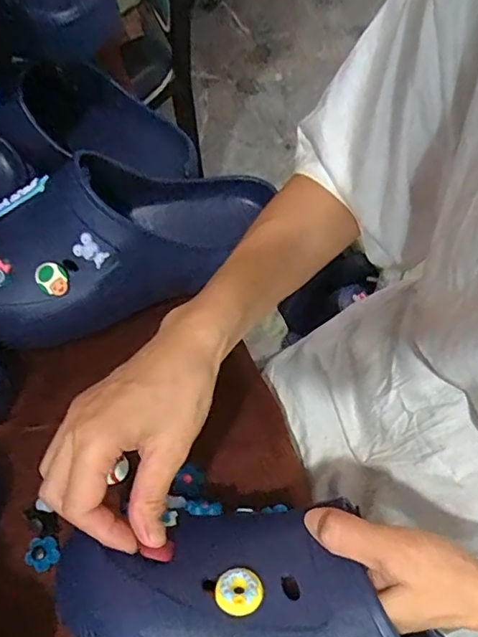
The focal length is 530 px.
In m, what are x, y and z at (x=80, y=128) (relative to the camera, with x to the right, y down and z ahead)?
(-0.167, -0.195, 0.588)

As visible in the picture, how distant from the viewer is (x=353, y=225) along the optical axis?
415 millimetres

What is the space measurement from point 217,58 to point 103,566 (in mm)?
1583

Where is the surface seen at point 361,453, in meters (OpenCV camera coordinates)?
(0.110, 0.122, 0.461)

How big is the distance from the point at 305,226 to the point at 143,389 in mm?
175

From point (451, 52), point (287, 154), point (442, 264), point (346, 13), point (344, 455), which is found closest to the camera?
point (451, 52)

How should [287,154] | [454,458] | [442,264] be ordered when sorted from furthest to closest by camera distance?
[287,154], [454,458], [442,264]

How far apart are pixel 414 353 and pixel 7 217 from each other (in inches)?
14.11

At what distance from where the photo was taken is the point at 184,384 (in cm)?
28.1

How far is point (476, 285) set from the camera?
0.306 meters

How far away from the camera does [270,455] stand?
0.414 m

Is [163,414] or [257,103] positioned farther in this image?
[257,103]

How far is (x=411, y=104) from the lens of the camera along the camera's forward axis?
322 mm

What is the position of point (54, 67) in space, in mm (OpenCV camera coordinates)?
(-170, -226, 524)

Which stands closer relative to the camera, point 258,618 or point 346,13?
point 258,618

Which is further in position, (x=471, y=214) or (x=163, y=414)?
(x=471, y=214)

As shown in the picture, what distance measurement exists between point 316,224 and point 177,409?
0.593ft

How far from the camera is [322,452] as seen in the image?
48.5 centimetres

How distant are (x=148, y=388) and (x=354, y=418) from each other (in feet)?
0.864

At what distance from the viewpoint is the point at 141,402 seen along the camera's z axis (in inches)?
10.64

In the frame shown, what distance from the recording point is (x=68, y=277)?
43.7cm

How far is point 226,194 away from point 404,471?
11.50 inches

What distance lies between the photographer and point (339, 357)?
1.685 ft
